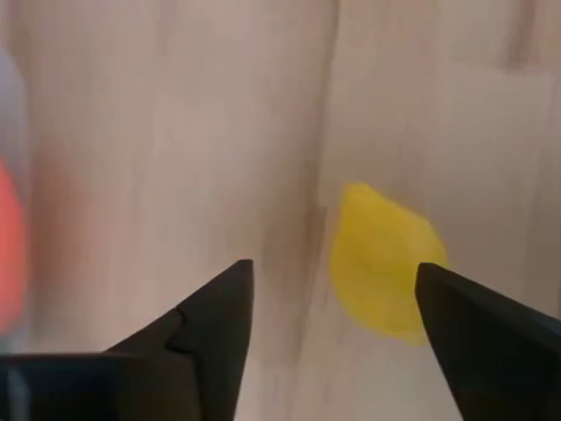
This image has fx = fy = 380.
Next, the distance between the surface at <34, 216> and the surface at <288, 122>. about 121 millimetres
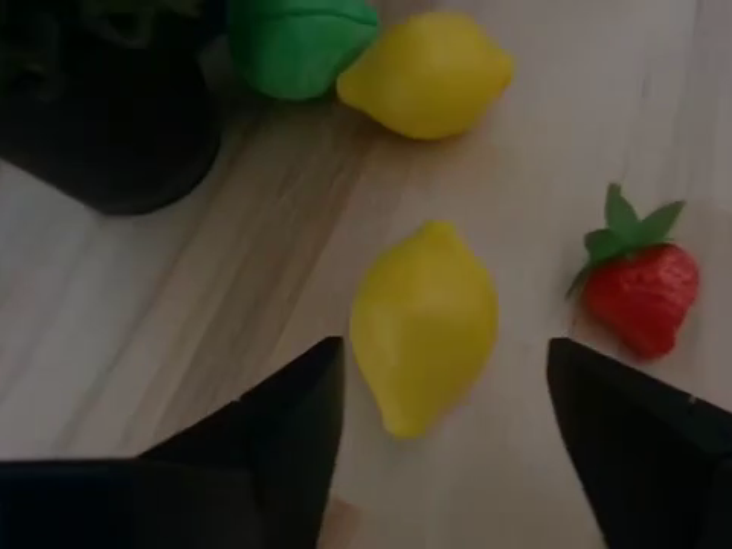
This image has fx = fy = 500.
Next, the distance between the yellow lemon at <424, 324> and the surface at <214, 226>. about 103 millimetres
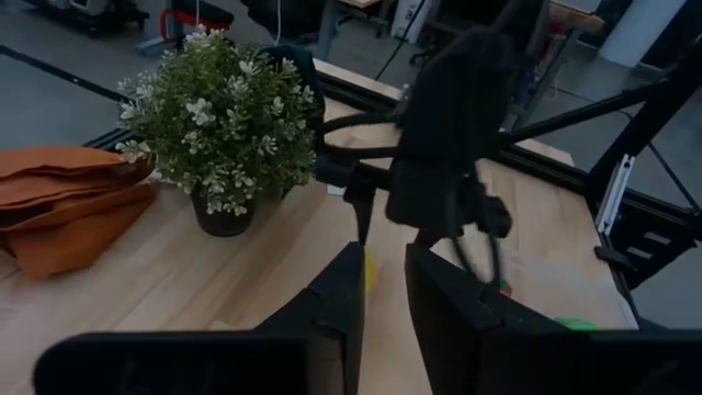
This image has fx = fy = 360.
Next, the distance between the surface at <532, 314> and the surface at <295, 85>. about 314 millimetres
